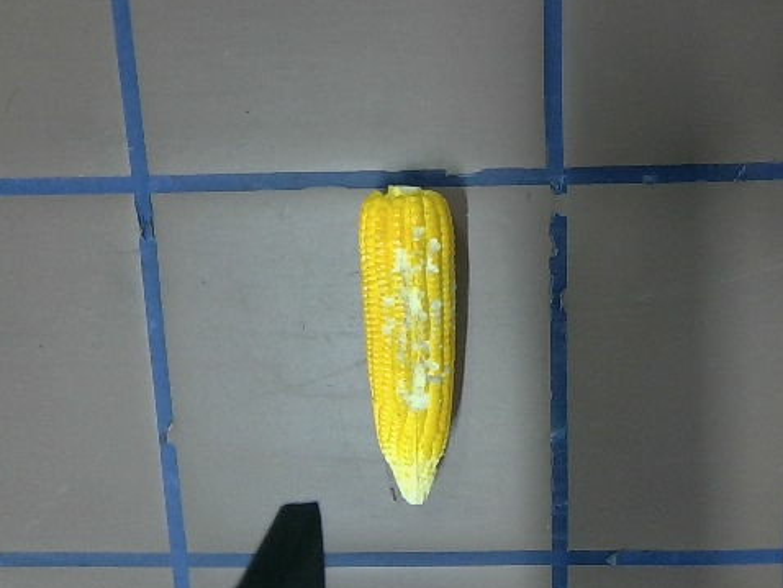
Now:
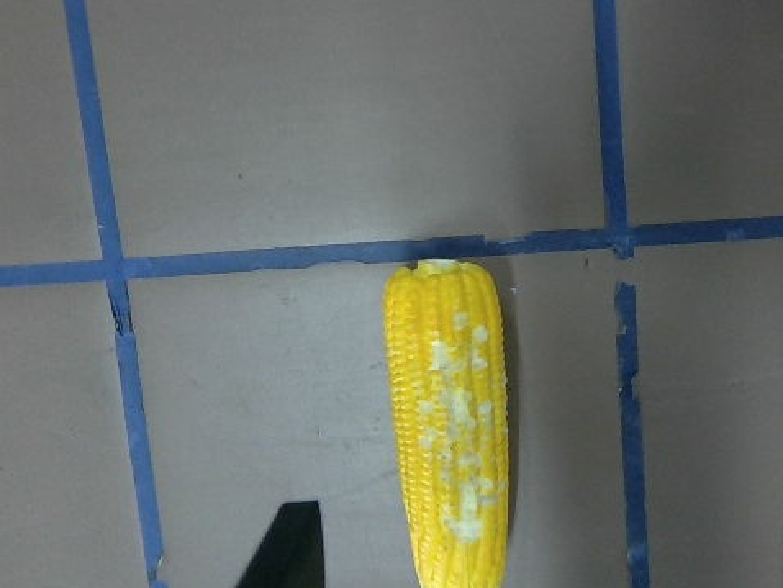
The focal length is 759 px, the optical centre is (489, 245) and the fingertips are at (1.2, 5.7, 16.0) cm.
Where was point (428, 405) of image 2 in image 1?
[390, 300]
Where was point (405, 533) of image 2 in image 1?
[370, 408]
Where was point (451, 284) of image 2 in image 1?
[412, 204]
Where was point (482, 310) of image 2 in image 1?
[436, 227]
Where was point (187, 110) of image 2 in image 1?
[206, 55]
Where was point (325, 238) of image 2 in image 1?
[315, 166]
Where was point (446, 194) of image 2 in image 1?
[415, 134]
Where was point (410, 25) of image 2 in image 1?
out of view
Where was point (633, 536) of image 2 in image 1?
[556, 421]
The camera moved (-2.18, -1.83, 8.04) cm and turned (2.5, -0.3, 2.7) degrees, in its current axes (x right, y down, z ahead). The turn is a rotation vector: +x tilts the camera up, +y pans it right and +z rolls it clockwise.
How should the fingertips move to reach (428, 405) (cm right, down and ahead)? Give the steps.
Same point in image 1: (390, 300)
Lens distortion: small
Without the rotation = (390, 300) rotated by (-2.5, 0.3, -2.7) degrees = (397, 338)
Parallax in y = 338 - 405 = -67 px
Pixels from centre = 338 - 245 = 93 px
Depth = (focal length · move down - pixels from centre · move ahead) / parallax = (759 · (-1.83) - 93 · 8.04) / (-67) = (-1388.97 - 747.72) / (-67) = -2136.69 / (-67) = 31.9 cm
Right of the camera = (x - centre x) · depth / focal length = (428 - 489) · 31.9 / 759 = -2.6 cm
Down from the camera = (y - centre y) · depth / focal length = (405 - 245) · 31.9 / 759 = 6.7 cm
Offset = (right, down, depth) - fingertips = (-2.6, 6.7, 31.9) - (1.2, 5.7, 16.0) = (-3.8, 1.0, 15.9) cm
Would the fingertips close on that exact spot? no
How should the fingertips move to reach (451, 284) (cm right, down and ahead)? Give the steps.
Same point in image 1: (412, 204)
Lens distortion: small
Without the rotation = (412, 204) rotated by (-2.5, 0.3, -2.7) degrees = (415, 241)
Parallax in y = 241 - 284 = -43 px
Pixels from centre = 241 - 245 = -4 px
Depth = (focal length · move down - pixels from centre · move ahead) / parallax = (759 · (-1.83) - (-4) · 8.04) / (-43) = (-1388.97 - (-32.16)) / (-43) = -1356.81 / (-43) = 31.6 cm
Right of the camera = (x - centre x) · depth / focal length = (451 - 489) · 31.6 / 759 = -1.6 cm
Down from the camera = (y - centre y) · depth / focal length = (284 - 245) · 31.6 / 759 = 1.6 cm
Offset = (right, down, depth) - fingertips = (-1.6, 1.6, 31.6) - (1.2, 5.7, 16.0) = (-2.8, -4.1, 15.6) cm
Would the fingertips close on that exact spot? no
